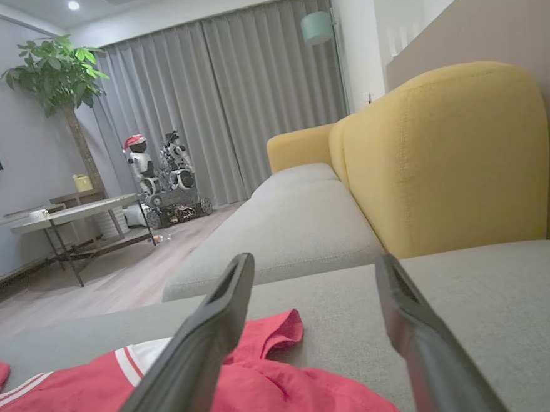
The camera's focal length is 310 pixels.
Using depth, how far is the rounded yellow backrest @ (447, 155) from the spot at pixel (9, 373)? Roughly 78.1 cm.
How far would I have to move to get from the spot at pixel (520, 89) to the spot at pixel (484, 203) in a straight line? Estimated: 21.5 cm.
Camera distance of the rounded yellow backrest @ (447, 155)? 55.7 cm or so.
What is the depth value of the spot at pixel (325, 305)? It's 39.8 cm away.
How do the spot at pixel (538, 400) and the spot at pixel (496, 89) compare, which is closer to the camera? the spot at pixel (538, 400)
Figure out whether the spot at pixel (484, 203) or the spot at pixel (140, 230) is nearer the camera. The spot at pixel (484, 203), it seems.
